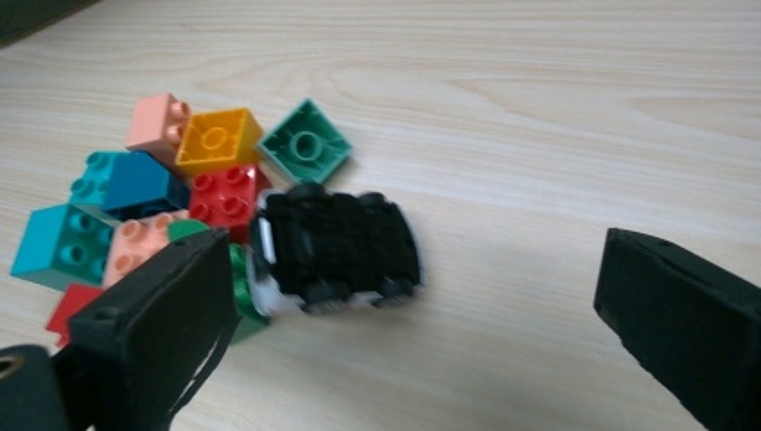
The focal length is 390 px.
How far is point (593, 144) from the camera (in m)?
0.174
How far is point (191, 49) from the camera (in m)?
0.267
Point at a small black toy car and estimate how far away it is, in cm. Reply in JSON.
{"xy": [336, 246], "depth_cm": 12.9}
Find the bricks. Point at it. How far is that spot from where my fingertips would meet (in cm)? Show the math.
Where the fingertips would meet: at (410, 238), depth ≈ 11.2 cm
Bricks: at (216, 139), depth ≈ 19.6 cm
Forward = object depth − fingertip depth = 19.6 − 11.2 = 8.4 cm
Right of the fingertips ≈ -9.1 cm
Down from the fingertips ≈ -4.5 cm
Straight-line distance = √(forward² + right² + down²) = √(8.4² + (-9.1)² + (-4.5)²) = 13.2 cm
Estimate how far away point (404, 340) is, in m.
0.151
